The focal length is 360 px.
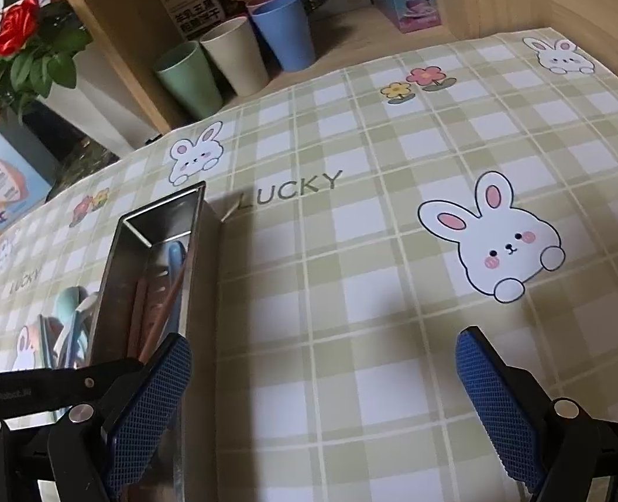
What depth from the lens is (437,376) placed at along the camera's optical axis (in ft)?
0.578

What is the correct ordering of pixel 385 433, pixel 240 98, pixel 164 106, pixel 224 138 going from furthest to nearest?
pixel 240 98
pixel 164 106
pixel 224 138
pixel 385 433

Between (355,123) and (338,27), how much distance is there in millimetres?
338

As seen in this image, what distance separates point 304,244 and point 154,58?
0.380 metres

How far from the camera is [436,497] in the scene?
13.9 centimetres

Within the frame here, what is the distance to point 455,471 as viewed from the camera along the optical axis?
144mm

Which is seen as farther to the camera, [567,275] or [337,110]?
[337,110]

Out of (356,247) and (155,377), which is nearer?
(155,377)

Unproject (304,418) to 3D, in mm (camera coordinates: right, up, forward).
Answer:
(-3, -93, 188)

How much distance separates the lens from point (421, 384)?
177 mm

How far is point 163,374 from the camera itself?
9.6 cm

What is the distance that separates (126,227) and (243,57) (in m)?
0.288

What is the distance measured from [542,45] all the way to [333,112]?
0.271 metres

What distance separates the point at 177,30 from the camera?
508mm

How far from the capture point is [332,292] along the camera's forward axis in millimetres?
228

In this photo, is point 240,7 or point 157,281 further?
point 240,7

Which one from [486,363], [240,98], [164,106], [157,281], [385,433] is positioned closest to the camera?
[486,363]

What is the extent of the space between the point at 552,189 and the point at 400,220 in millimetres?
115

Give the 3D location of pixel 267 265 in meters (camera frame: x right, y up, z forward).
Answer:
(-0.030, -0.010, 0.260)

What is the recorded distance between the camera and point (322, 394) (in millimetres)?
192

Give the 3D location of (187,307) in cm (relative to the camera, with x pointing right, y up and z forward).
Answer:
(-7.3, -3.4, 20.9)

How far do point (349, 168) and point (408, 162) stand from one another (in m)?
0.049

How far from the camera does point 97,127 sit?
0.441m
